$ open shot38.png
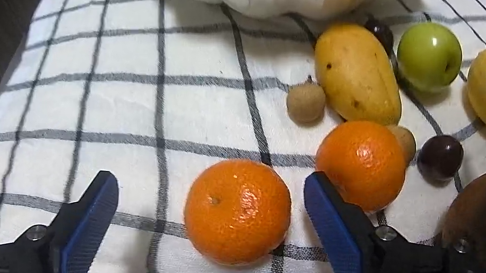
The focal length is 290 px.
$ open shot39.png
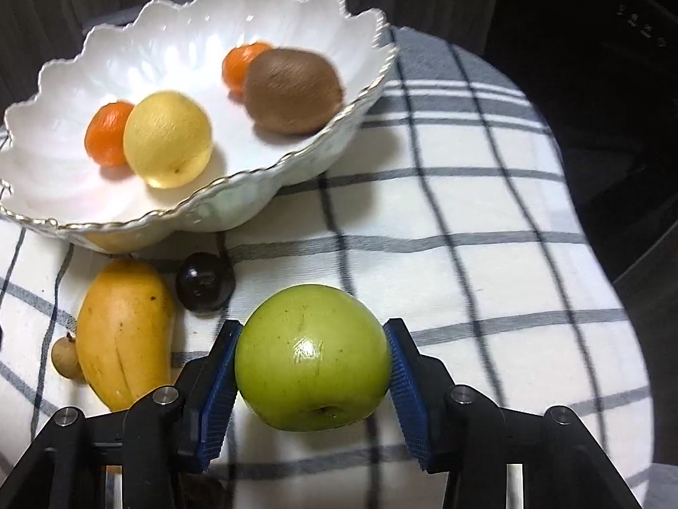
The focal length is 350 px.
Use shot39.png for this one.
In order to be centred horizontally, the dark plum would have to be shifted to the right.
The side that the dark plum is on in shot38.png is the right.
